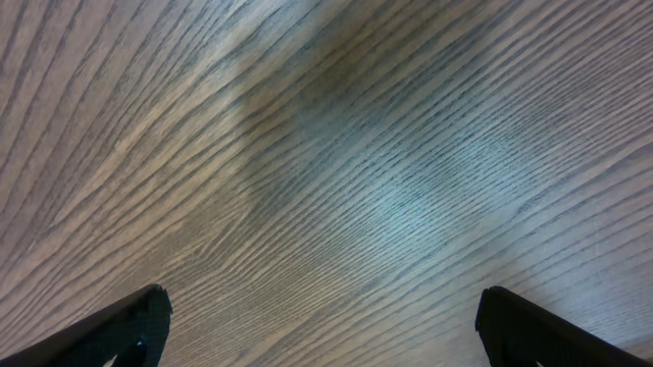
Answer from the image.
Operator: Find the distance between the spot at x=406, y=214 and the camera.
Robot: ~18 centimeters
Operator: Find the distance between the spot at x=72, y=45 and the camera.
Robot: ~15 centimeters
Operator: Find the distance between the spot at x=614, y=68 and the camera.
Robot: ~14 centimeters
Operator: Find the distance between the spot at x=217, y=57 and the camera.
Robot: ~15 centimeters
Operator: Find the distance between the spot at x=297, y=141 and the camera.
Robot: ~16 centimeters
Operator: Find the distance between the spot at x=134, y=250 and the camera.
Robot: ~21 centimeters
